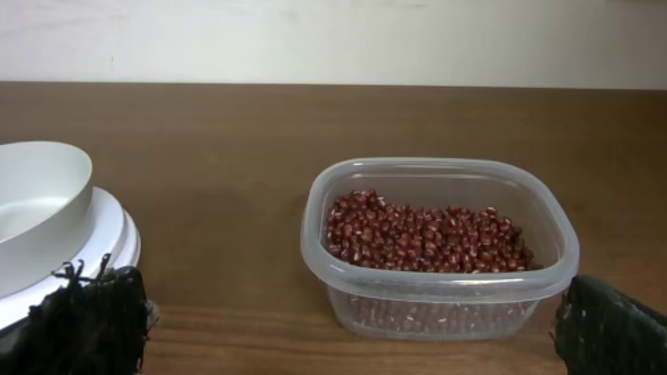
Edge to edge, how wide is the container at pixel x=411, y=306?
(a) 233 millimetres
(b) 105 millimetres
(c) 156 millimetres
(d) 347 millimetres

(c) 156 millimetres

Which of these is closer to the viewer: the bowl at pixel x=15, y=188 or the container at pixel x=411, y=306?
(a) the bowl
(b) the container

(b) the container

